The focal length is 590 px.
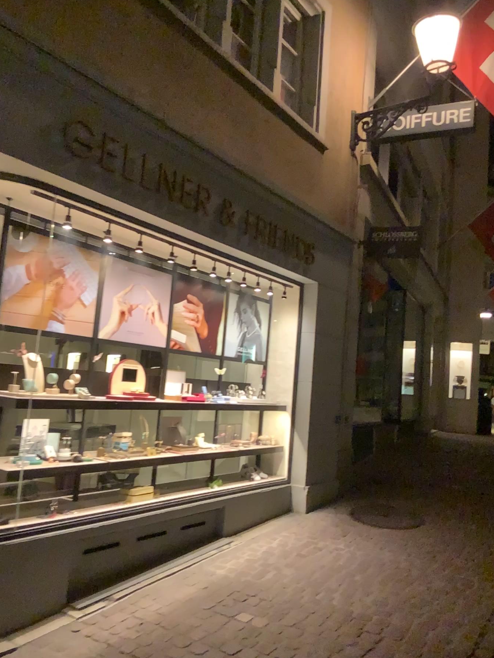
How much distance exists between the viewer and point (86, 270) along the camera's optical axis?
412 centimetres

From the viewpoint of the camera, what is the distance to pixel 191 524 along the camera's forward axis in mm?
4580

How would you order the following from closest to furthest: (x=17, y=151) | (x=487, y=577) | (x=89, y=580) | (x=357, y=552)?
(x=17, y=151) < (x=89, y=580) < (x=487, y=577) < (x=357, y=552)

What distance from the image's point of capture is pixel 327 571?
4.13 metres

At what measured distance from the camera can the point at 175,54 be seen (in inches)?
160

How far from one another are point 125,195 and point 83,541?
7.08ft

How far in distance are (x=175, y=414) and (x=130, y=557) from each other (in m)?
1.29

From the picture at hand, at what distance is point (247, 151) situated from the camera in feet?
16.0

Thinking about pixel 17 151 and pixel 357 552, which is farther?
pixel 357 552

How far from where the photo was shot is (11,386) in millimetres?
3633

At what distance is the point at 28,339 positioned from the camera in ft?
12.8

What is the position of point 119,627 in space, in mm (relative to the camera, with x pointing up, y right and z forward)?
(-1637, -699, 3273)

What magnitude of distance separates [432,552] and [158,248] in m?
3.18

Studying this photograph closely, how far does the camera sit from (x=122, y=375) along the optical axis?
4.50 meters

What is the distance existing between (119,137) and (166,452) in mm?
2381

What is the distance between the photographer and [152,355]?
4.76 meters

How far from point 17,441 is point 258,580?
71.4 inches

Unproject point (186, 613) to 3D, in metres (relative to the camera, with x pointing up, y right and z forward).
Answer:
(-1.65, -0.35, 3.45)

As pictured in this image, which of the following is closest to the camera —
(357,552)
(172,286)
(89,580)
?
(89,580)

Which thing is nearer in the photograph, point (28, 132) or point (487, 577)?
point (28, 132)

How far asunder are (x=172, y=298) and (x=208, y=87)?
5.48ft

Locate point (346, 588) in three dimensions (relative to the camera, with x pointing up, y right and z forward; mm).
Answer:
(-1692, 650, 3872)

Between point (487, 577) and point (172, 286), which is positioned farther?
point (172, 286)
